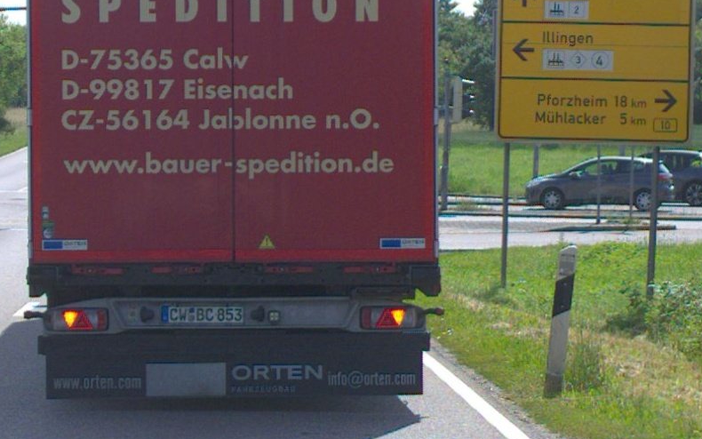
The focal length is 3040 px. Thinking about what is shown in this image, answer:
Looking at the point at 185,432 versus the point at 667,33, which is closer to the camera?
the point at 185,432

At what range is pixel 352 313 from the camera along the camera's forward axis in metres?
18.7

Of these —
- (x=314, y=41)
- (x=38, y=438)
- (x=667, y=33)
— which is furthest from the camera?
(x=667, y=33)

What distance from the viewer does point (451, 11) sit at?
61.0 feet

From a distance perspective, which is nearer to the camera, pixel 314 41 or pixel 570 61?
pixel 314 41

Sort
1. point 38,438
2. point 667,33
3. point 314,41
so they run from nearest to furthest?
point 38,438 < point 314,41 < point 667,33

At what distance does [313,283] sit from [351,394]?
2.35 ft

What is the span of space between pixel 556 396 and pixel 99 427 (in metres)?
3.64

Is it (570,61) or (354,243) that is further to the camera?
(570,61)

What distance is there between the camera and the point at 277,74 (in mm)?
18643

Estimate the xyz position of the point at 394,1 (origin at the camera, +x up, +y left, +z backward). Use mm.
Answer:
(1316, -269, -18527)

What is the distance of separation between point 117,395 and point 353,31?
264 cm

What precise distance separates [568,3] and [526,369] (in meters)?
16.8

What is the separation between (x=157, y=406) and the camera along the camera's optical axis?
753 inches

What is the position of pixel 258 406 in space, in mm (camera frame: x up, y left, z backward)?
(-1176, 586, -19271)

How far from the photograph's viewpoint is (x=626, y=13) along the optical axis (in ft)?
128

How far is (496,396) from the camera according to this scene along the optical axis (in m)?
20.2

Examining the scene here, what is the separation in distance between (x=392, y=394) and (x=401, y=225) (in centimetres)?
104

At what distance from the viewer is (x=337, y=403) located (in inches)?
774

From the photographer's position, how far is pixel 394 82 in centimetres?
1853

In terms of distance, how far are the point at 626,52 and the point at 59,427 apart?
22.1 meters

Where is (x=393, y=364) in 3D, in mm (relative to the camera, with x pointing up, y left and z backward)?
(-887, -257, -18702)

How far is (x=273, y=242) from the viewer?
1854 cm
